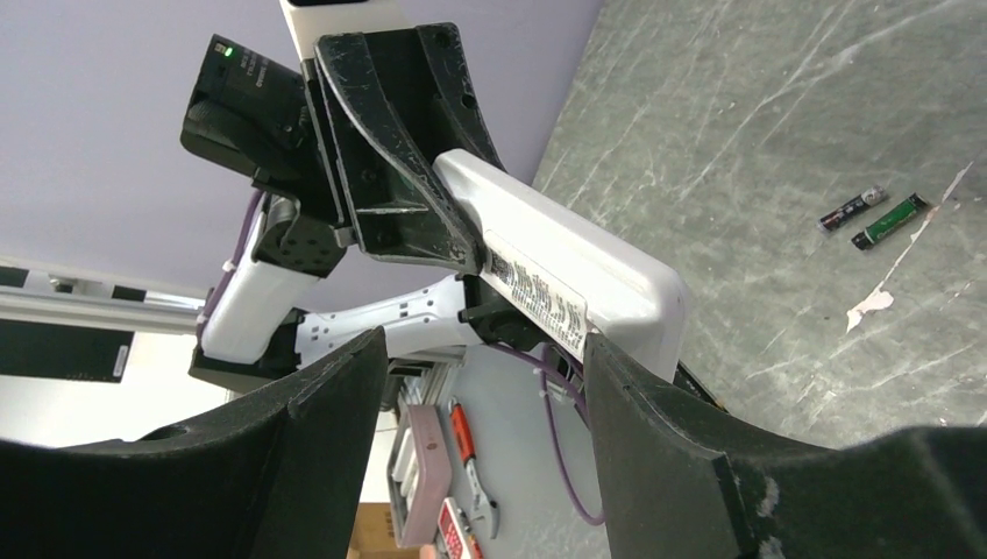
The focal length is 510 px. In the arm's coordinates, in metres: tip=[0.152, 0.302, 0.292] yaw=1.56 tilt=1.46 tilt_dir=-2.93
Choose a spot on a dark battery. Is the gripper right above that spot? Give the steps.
Dark battery: pixel (872, 197)
Spot straight below the gripper: (977, 418)
Gap right in the picture ≈ -0.002 m
Gap up in the picture ≈ 0.136 m
Picture right, in the arm's axes = (cos(yaw), sin(yaw)) = (cos(1.56), sin(1.56)) = (0.011, 1.000)
Picture up, in the arm's axes = (-sin(yaw), cos(yaw)) = (-1.000, 0.011)
Move = gap right · picture right + gap up · picture up = -0.002 · (0.011, 1.000) + 0.136 · (-1.000, 0.011) = (-0.136, -0.001) m
Goal = tip + move = (0.152, 0.302) + (-0.136, -0.001) = (0.016, 0.301) m
Distance to move = √((-0.136)² + (-0.001)²) = 0.136 m
Lined up (within 0.02 m)? 0.136 ≥ 0.02, so no
